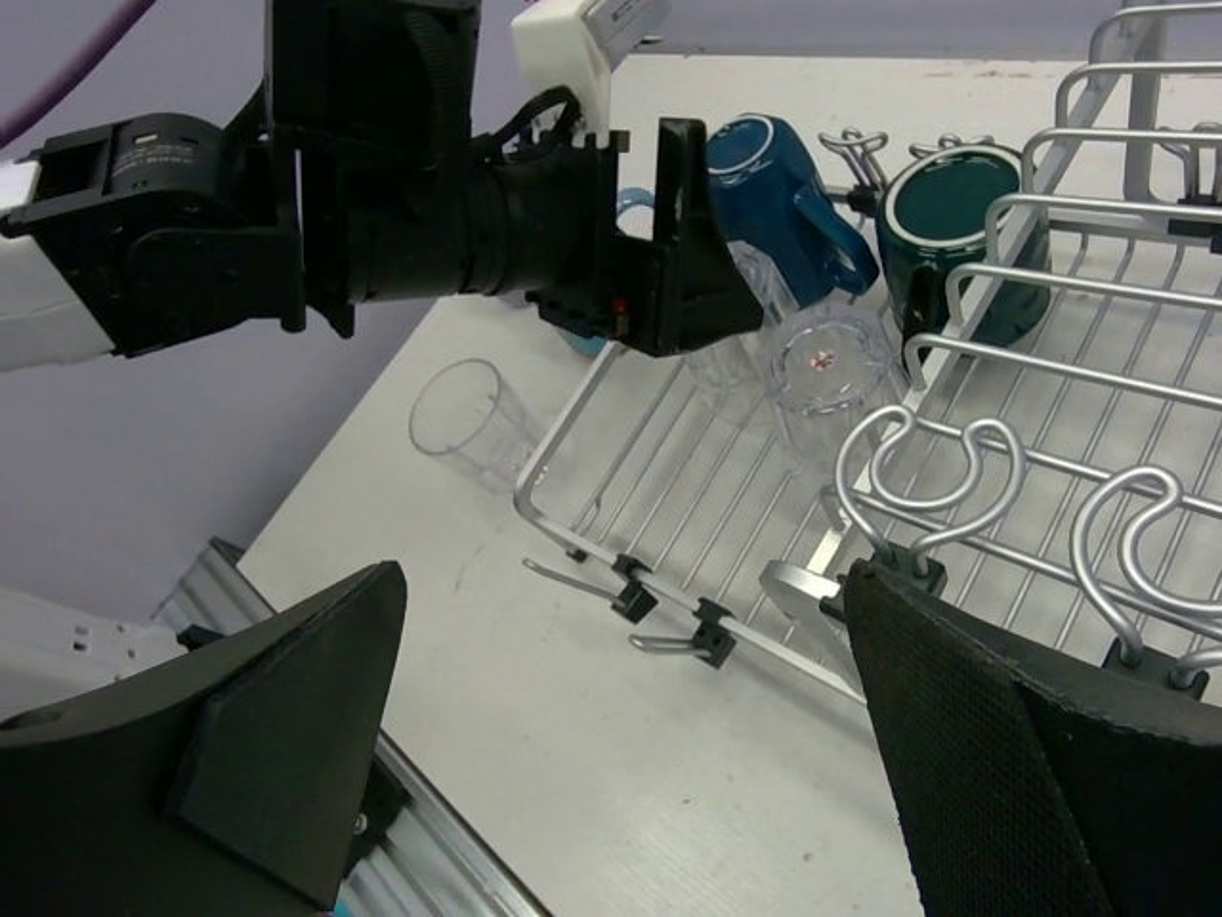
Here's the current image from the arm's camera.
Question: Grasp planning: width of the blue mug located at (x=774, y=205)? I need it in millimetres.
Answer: 54 mm

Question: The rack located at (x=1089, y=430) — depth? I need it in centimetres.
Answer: 42.8 cm

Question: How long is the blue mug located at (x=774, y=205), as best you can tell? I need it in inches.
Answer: 4.8 in

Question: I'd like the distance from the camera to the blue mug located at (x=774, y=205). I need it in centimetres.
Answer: 43.5 cm

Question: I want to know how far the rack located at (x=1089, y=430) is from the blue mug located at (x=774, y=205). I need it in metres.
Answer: 0.223 m

